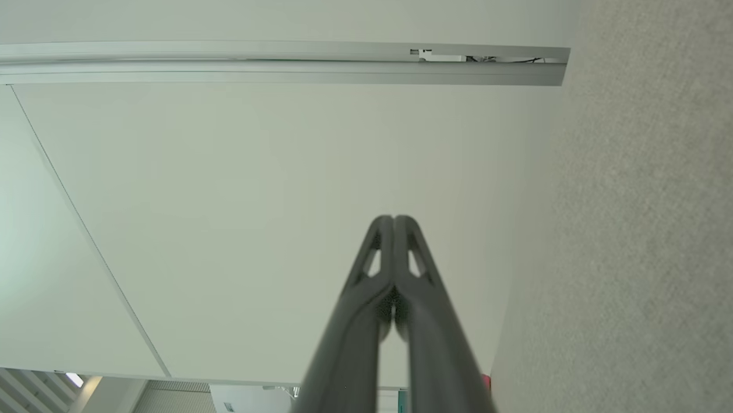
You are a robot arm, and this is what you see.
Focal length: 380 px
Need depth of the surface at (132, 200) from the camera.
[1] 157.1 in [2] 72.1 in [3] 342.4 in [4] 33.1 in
4
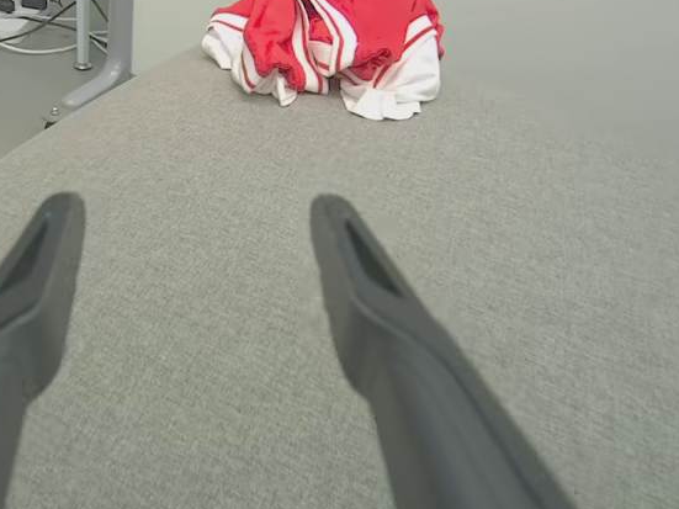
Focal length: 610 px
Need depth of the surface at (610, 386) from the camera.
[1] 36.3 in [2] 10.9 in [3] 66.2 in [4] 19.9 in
2
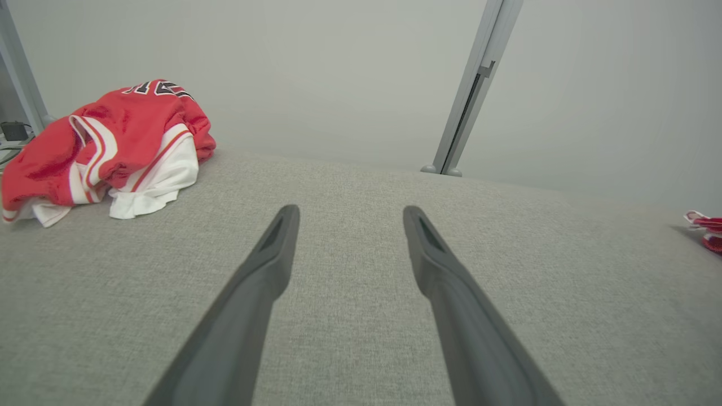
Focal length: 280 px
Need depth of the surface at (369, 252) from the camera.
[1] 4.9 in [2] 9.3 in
2
